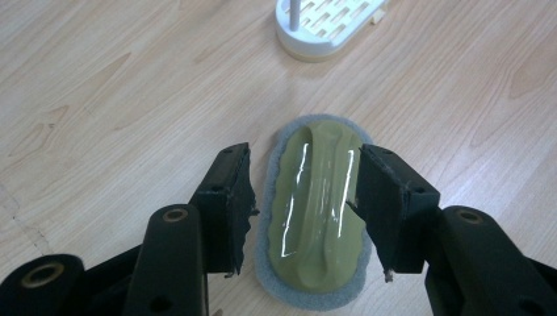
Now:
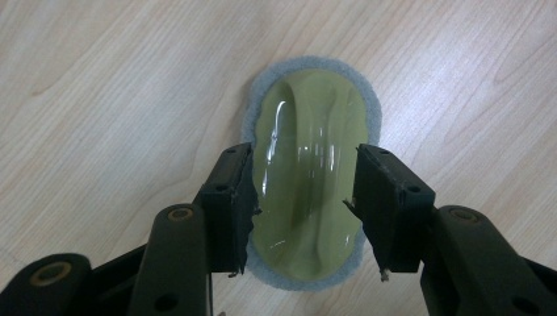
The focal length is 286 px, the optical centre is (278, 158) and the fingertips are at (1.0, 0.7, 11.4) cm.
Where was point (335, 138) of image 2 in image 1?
[340, 166]
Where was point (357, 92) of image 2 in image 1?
[359, 138]
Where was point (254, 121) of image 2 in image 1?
[279, 156]
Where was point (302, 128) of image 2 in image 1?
[317, 157]
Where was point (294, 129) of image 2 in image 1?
[311, 160]
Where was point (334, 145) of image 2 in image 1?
[339, 171]
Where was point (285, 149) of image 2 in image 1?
[302, 175]
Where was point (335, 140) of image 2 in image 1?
[340, 167]
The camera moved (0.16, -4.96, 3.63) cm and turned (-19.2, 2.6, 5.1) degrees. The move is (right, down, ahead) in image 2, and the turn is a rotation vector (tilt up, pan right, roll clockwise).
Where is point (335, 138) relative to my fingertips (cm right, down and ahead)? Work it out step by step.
Match in image 1: (340, 166)
Lens distortion: small
Without the rotation = (340, 166) rotated by (19.2, -2.6, -5.1) degrees = (325, 62)
Shift in y = 62 − 138 = -76 px
Pixels from centre = 62 − 158 = -96 px
Depth = (focal length × move down − pixels from centre × move ahead) ÷ shift = (286 × (-4.96) − (-96) × 3.63) ÷ (-76) = (-1418.56 − (-348.48)) ÷ (-76) = -1070.08 ÷ (-76) = 14.1 cm
Right of the camera = (x − centre x) × depth ÷ focal length = (335 − 278) × 14.1 ÷ 286 = 2.8 cm
Down from the camera = (y − centre y) × depth ÷ focal length = (138 − 158) × 14.1 ÷ 286 = -1.0 cm
Offset = (right, down, depth) − fingertips = (2.8, -1.0, 14.1) − (1.0, 0.7, 11.4) = (1.8, -1.7, 2.7) cm
Would the fingertips close on that exact spot? no
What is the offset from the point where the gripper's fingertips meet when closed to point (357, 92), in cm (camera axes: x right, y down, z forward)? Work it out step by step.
Match in image 1: (359, 138)
Lens distortion: small
Without the rotation = (359, 138) rotated by (19.2, -2.6, -5.1) degrees = (345, 29)
Shift in y = 29 − 92 = -63 px
Pixels from centre = 29 − 158 = -129 px
Depth = (focal length × move down − pixels from centre × move ahead) ÷ shift = (286 × (-4.96) − (-129) × 3.63) ÷ (-63) = (-1418.56 − (-468.27)) ÷ (-63) = -950.29 ÷ (-63) = 15.1 cm
Right of the camera = (x − centre x) × depth ÷ focal length = (357 − 278) × 15.1 ÷ 286 = 4.2 cm
Down from the camera = (y − centre y) × depth ÷ focal length = (92 − 158) × 15.1 ÷ 286 = -3.5 cm
Offset = (right, down, depth) − fingertips = (4.2, -3.5, 15.1) − (1.0, 0.7, 11.4) = (3.2, -4.2, 3.7) cm
Would the fingertips close on that exact spot? no
